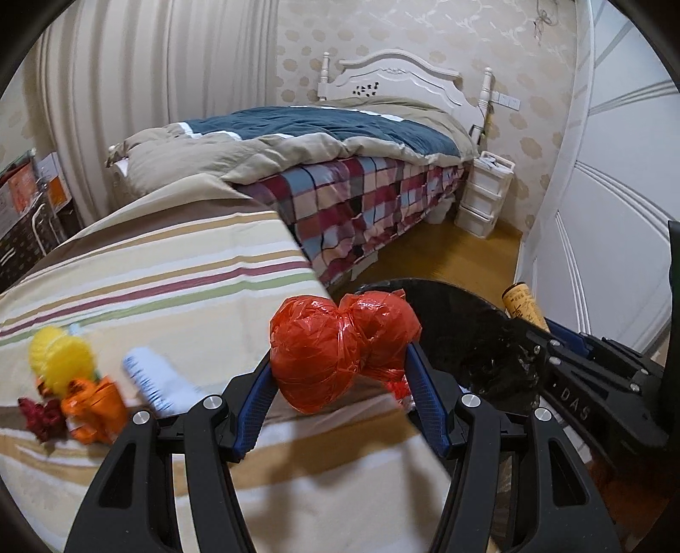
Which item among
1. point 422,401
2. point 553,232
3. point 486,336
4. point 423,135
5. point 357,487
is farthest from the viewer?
point 423,135

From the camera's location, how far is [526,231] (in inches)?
66.23

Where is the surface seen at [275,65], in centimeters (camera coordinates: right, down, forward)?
(-62.6, -207.4, 174.4)

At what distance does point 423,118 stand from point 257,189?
1445mm

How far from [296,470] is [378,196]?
2.617 ft

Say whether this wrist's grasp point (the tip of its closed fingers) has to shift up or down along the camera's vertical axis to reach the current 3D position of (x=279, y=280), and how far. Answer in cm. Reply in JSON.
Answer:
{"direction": "up", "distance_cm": 3.9}

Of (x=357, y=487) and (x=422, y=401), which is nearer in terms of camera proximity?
(x=422, y=401)

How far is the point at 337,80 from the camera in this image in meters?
1.926

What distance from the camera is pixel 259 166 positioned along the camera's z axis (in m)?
0.435

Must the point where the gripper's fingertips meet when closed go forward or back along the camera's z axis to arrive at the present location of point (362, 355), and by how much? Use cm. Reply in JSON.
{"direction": "back", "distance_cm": 2.2}

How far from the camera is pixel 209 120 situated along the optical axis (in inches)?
37.79

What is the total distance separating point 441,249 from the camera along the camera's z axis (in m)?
1.491

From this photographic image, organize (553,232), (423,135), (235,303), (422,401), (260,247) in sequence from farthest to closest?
(423,135) > (553,232) > (260,247) > (235,303) > (422,401)

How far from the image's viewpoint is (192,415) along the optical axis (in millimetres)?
62

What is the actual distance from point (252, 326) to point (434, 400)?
151 mm

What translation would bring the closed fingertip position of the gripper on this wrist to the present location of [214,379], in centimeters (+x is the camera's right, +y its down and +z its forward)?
(-8.6, 2.9, 2.3)

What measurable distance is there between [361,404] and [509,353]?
0.263m

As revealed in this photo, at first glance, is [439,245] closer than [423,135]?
No

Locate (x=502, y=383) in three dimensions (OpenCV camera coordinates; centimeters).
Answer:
(22.8, 13.8, 29.9)

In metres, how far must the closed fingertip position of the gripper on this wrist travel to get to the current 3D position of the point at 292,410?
0.053

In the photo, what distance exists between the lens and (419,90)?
1573 mm

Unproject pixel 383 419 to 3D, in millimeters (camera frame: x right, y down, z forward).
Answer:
(26, 82, 144)

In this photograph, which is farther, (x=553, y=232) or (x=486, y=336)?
(x=553, y=232)

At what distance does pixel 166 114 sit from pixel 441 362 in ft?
6.901

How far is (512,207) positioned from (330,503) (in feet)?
7.228

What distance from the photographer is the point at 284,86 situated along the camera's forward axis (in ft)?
6.506

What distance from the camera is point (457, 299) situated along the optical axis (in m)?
0.357
